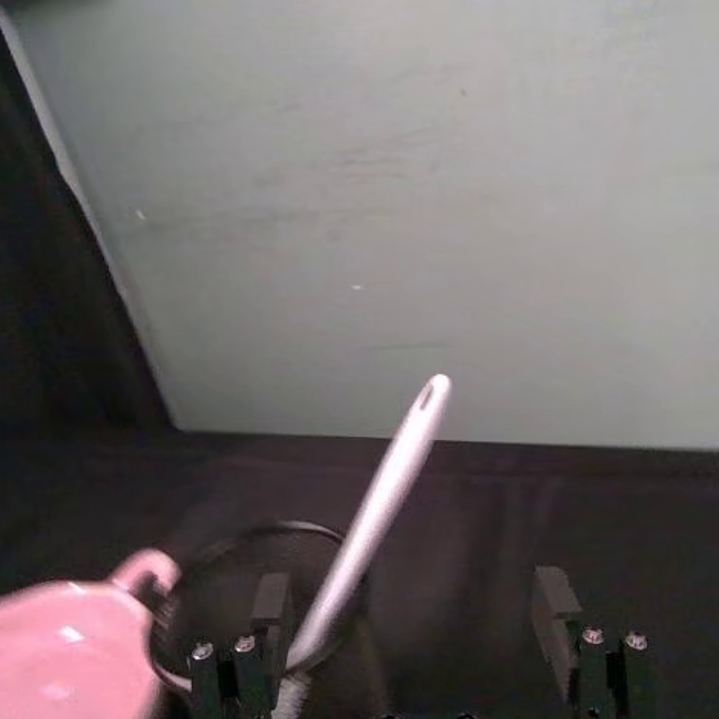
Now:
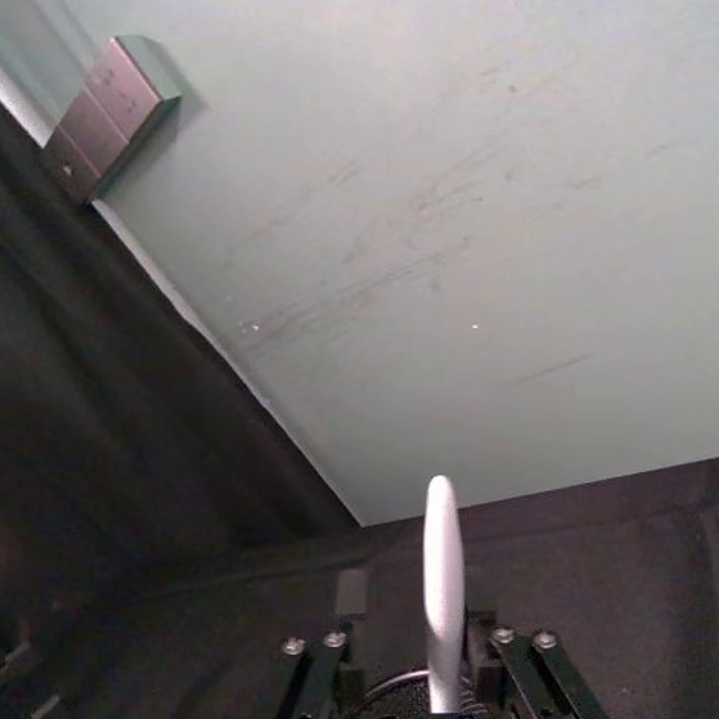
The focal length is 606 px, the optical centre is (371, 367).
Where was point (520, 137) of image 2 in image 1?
[455, 136]
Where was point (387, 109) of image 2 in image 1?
[348, 60]
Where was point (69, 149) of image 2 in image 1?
out of view
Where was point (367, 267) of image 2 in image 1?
[276, 198]
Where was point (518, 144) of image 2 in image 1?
[451, 142]
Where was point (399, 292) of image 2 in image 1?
[298, 232]
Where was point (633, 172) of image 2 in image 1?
[532, 204]
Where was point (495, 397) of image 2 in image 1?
[351, 357]
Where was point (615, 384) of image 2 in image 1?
[455, 375]
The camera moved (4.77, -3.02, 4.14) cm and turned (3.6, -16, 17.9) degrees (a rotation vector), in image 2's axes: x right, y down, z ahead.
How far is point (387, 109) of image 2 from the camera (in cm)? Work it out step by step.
Match in image 1: (348, 60)
Lens distortion: small
Without the rotation = (348, 60) rotated by (-3.6, 16, -17.9) degrees = (428, 99)
Disparity in x = 428 − 387 = 41 px
Pixels from centre = 428 − 371 = 57 px
Depth = (focal length × move right − pixels from centre × move ahead) ÷ disparity = (606 × 4.77 − 57 × 4.14) ÷ 41 = (2890.62 − 235.98) ÷ 41 = 2654.64 ÷ 41 = 64.7 cm
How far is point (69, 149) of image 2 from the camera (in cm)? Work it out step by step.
Match in image 1: out of view, so can't triangulate
Estimated depth ≈ 83.6 cm
